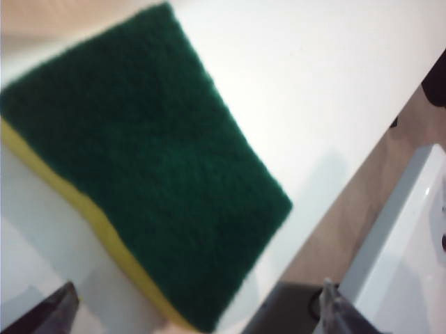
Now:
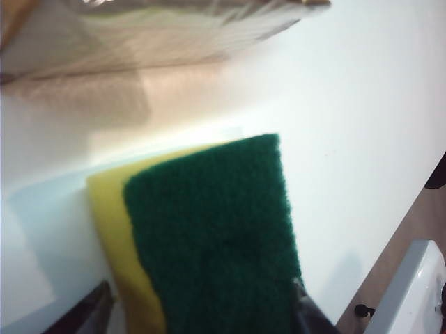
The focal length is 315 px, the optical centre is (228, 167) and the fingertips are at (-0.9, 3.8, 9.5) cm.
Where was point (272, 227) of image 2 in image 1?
[200, 104]
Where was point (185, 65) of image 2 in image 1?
out of view
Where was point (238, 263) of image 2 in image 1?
[176, 148]
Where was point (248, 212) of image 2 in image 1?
[162, 96]
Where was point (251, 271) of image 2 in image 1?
[194, 151]
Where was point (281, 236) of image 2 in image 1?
[213, 109]
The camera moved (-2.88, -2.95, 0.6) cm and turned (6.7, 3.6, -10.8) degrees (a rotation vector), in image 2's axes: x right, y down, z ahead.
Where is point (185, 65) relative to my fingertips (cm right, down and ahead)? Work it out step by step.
In image 1: out of view, so can't triangulate
Estimated depth ≈ 12.7 cm
Right of the camera = (x - centre x) × depth / focal length = (185 - 228) × 12.7 / 315 = -1.7 cm
Down from the camera = (y - centre y) × depth / focal length = (65 - 167) × 12.7 / 315 = -4.1 cm
Offset = (right, down, depth) - fingertips = (-1.7, -4.1, 12.7) - (-0.9, 3.8, 9.5) = (-0.8, -7.9, 3.2) cm
Between the fingers? no
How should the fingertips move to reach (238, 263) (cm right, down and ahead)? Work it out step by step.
In image 1: (176, 148)
Lens distortion: small
Without the rotation = (176, 148) rotated by (-6.7, -3.6, 10.8) degrees = (157, 173)
Shift in y = 173 - 263 = -90 px
Pixels from centre = 173 - 167 = 6 px
Depth = (focal length × move down - pixels from centre × move ahead) / shift = (315 × (-2.95) - 6 × 0.6) / (-90) = (-929.25 - 3.6) / (-90) = -932.85 / (-90) = 10.4 cm
Right of the camera = (x - centre x) × depth / focal length = (238 - 228) × 10.4 / 315 = 0.3 cm
Down from the camera = (y - centre y) × depth / focal length = (263 - 167) × 10.4 / 315 = 3.2 cm
Offset = (right, down, depth) - fingertips = (0.3, 3.2, 10.4) - (-0.9, 3.8, 9.5) = (1.2, -0.6, 0.9) cm
Between the fingers? maybe
